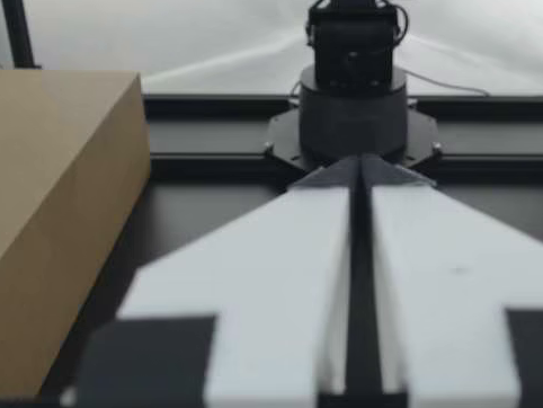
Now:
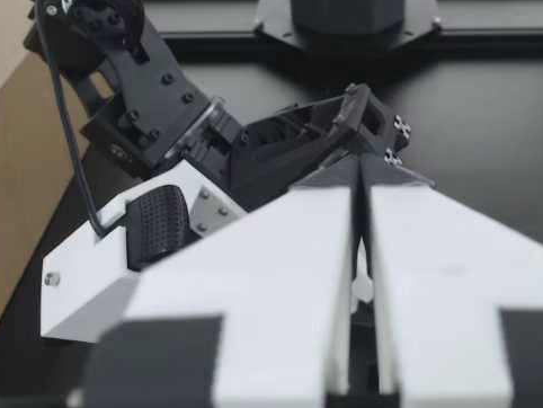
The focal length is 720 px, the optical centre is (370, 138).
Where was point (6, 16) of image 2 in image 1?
[33, 146]
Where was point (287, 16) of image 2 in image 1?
[296, 140]
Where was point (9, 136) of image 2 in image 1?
[32, 266]
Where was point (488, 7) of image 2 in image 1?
[486, 131]
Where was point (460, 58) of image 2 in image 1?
[459, 182]
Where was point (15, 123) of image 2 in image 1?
[38, 252]
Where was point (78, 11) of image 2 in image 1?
moved
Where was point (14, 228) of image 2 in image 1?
[29, 355]
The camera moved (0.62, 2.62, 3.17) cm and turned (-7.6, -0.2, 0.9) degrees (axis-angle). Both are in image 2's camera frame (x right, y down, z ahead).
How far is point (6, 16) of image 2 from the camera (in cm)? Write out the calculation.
In image 1: (33, 146)
Lens distortion: small
With the camera's turn undone = (33, 146) rotated by (7.6, 0.2, -0.9) degrees = (33, 55)
Shift in y = 55 - 16 = 39 px
Pixels from centre = 55 - 138 = -83 px
Depth = (focal length · move down - pixels from centre · move ahead) / shift = (720 · 2.62 - (-83) · 3.17) / 39 = (1886.4 - (-263.11)) / 39 = 2149.51 / 39 = 55.1 cm
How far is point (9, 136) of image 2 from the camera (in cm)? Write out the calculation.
In image 1: (32, 266)
Lens distortion: small
With the camera's turn undone = (32, 266) rotated by (7.6, 0.2, -0.9) degrees = (41, 174)
Shift in y = 174 - 136 = 38 px
Pixels from centre = 174 - 138 = 36 px
Depth = (focal length · move down - pixels from centre · move ahead) / shift = (720 · 2.62 - 36 · 3.17) / 38 = (1886.4 - 114.12) / 38 = 1772.28 / 38 = 46.6 cm
